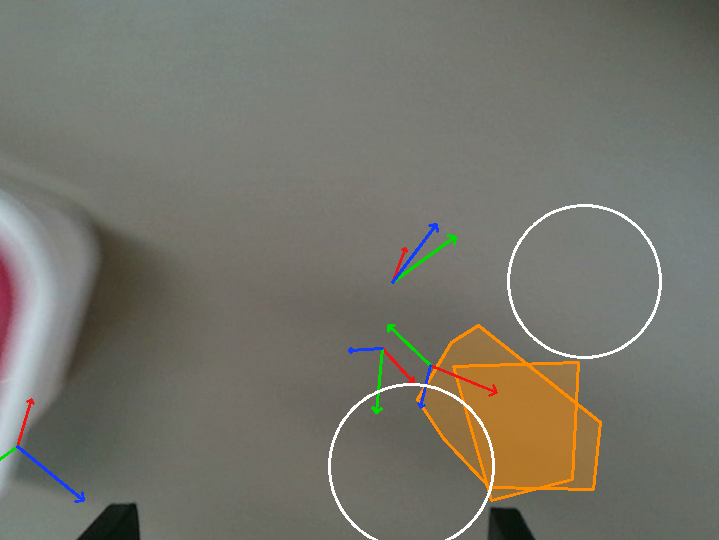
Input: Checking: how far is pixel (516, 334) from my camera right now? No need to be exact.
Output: 51 centimetres
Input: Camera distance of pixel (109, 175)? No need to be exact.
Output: 47 centimetres
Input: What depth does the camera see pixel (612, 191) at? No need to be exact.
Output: 49 centimetres
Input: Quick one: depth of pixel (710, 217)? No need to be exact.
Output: 49 centimetres
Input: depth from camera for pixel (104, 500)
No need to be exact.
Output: 53 centimetres
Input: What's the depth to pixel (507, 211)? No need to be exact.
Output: 49 centimetres
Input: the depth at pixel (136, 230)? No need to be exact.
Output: 48 centimetres
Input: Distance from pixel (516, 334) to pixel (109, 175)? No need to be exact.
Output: 36 centimetres
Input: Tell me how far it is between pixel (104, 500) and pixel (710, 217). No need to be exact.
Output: 59 centimetres
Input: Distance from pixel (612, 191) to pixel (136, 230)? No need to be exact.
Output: 39 centimetres
